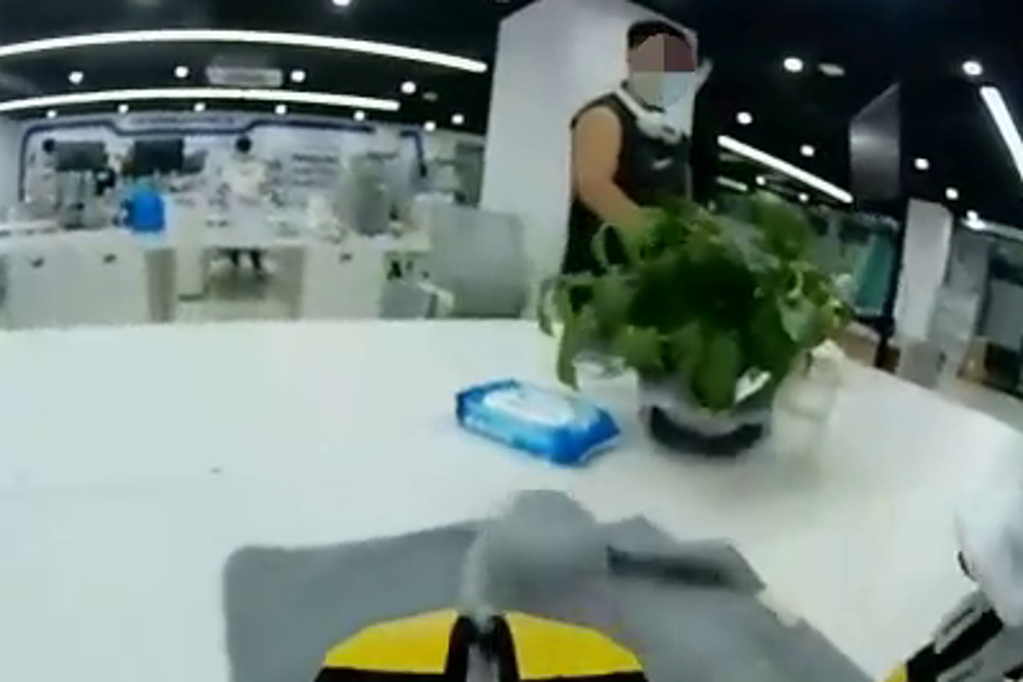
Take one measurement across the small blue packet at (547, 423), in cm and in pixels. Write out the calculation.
Actual size ~ 18.4 cm
Opposite edges: (460, 394), (611, 444)
Size in pixels = sqrt((611 - 460)**2 + (444 - 394)**2) = 159 px
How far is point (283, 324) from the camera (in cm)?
100.6
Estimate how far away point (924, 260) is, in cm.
371.4
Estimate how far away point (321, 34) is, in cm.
414.4
